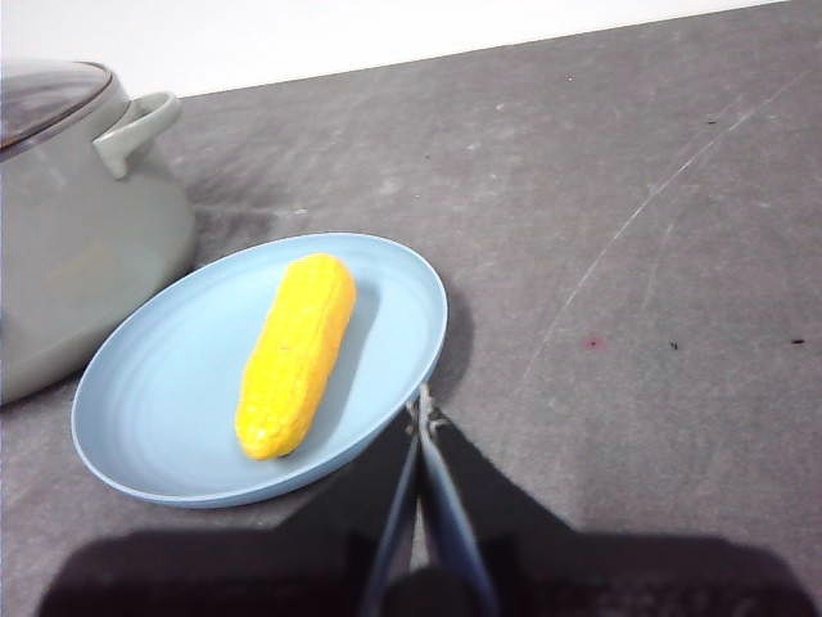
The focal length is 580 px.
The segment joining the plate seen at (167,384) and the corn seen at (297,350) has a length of 9.5 centimeters.
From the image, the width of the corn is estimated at 4.0 centimeters.
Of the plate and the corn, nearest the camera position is the corn.
